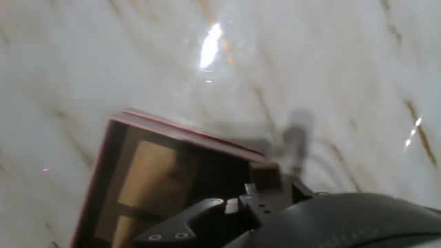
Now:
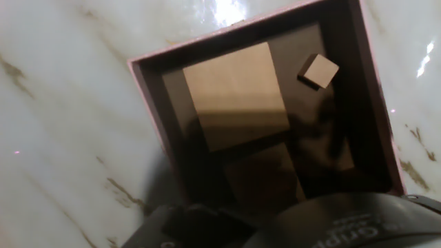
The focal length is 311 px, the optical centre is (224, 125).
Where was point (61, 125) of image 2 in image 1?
[24, 194]
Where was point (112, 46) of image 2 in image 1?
[75, 140]
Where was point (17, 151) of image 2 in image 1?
out of view
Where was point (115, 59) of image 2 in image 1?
[75, 150]
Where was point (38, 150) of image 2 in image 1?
[2, 212]
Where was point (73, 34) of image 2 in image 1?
[45, 128]
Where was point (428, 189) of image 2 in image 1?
out of view
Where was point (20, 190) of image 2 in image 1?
out of view
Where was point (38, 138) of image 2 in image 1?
[4, 202]
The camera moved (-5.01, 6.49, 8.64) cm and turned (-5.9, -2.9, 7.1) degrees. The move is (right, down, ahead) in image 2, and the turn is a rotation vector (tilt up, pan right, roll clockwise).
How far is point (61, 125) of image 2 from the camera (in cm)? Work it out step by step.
Same point in image 1: (24, 194)
Lens distortion: small
Without the rotation = (24, 194) rotated by (5.9, 2.9, -7.1) degrees = (57, 181)
Parallax in y = 181 - 125 = 56 px
Pixels from centre = 181 - 125 = 56 px
Depth = (focal length * move down - pixels from centre * move ahead) / parallax = (311 * 6.49 - 56 * 8.64) / 56 = (2018.39 - 483.84) / 56 = 1534.55 / 56 = 27.4 cm
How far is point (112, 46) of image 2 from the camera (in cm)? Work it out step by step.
Same point in image 1: (75, 140)
Lens distortion: small
Without the rotation = (75, 140) rotated by (5.9, 2.9, -7.1) degrees = (95, 125)
Parallax in y = 125 - 46 = 79 px
Pixels from centre = 125 - 125 = 0 px
Depth = (focal length * move down - pixels from centre * move ahead) / parallax = (311 * 6.49 - 0 * 8.64) / 79 = (2018.39 - 0) / 79 = 2018.39 / 79 = 25.5 cm
